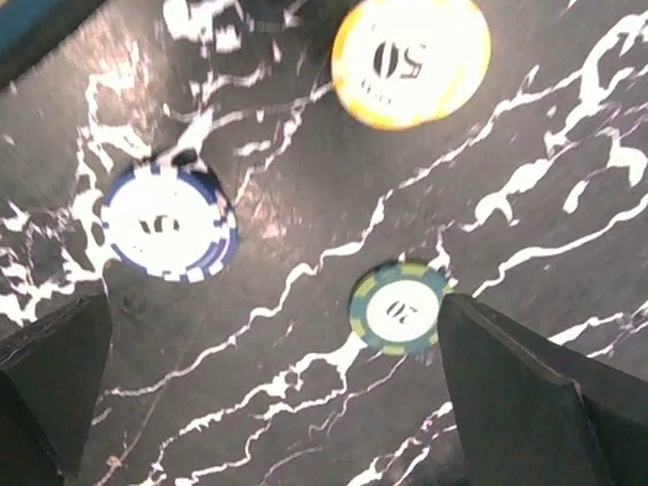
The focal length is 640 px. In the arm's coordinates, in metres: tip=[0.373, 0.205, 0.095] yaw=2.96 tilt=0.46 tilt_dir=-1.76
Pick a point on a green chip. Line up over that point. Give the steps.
Green chip: pixel (402, 288)
Going straight down, the gripper lands at: (271, 190)
Error right in the picture ~ 0.048 m
Error up in the picture ~ -0.038 m
Picture right, in the arm's axes = (cos(yaw), sin(yaw)) = (cos(2.96), sin(2.96)) = (-0.984, 0.181)
Picture up, in the arm's axes = (-sin(yaw), cos(yaw)) = (-0.181, -0.984)
Move = error right * picture right + error up * picture up = 0.048 * (-0.984, 0.181) + (-0.038) * (-0.181, -0.984) = (-0.040, 0.046) m
New position = tip + move = (0.373, 0.205) + (-0.040, 0.046) = (0.333, 0.251) m
Distance to move = sqrt((-0.040)**2 + 0.046**2) = 0.061 m
Lined up already (within 0.02 m)? 0.061 >= 0.02, so no
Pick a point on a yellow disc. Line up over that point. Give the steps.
Yellow disc: pixel (410, 48)
Going straight down, the gripper lands at: (271, 190)
Error right in the picture ~ 0.042 m
Error up in the picture ~ 0.049 m
Picture right, in the arm's axes = (cos(yaw), sin(yaw)) = (cos(2.96), sin(2.96)) = (-0.984, 0.181)
Picture up, in the arm's axes = (-sin(yaw), cos(yaw)) = (-0.181, -0.984)
Move = error right * picture right + error up * picture up = 0.042 * (-0.984, 0.181) + 0.049 * (-0.181, -0.984) = (-0.050, -0.041) m
New position = tip + move = (0.373, 0.205) + (-0.050, -0.041) = (0.323, 0.164) m
Distance to move = sqrt((-0.050)**2 + (-0.041)**2) = 0.065 m
Lined up already (within 0.02 m)? 0.065 >= 0.02, so no
